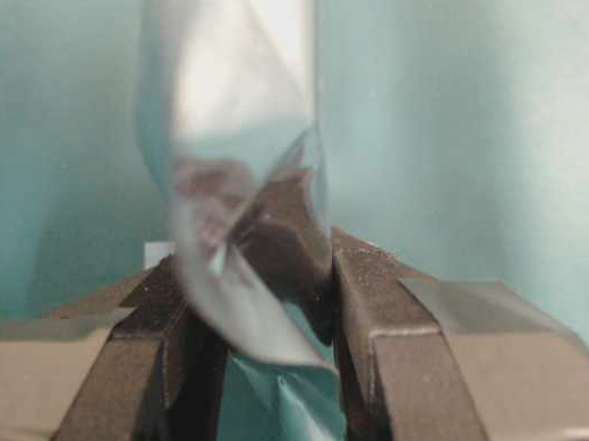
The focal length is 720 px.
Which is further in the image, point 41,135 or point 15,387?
point 41,135

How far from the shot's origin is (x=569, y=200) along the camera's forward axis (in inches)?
7.32

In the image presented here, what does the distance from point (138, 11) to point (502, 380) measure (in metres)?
0.182

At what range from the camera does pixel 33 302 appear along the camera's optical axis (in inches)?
7.35

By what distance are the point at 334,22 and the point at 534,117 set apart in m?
0.066

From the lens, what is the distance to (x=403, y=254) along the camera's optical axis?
184 mm

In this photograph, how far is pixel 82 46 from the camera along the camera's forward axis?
0.733 ft

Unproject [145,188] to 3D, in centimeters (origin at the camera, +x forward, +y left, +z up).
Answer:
(19.8, 4.1, 0.9)

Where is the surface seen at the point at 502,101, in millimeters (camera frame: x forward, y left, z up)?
(200, -58, 33)

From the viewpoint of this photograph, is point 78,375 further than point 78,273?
No

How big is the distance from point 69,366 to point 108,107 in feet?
0.460

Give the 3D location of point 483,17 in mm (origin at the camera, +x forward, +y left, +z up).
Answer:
(214, -56, 61)

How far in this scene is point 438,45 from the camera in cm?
21.1

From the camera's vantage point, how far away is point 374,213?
19.0cm

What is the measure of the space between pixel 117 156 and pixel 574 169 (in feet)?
0.410

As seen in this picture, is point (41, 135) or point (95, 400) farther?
point (41, 135)

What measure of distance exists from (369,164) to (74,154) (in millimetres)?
84

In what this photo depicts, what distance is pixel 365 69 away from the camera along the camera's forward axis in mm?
209

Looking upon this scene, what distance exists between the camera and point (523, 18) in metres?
0.212

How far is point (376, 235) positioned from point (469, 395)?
0.364ft

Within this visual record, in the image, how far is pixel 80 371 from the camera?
0.271 feet
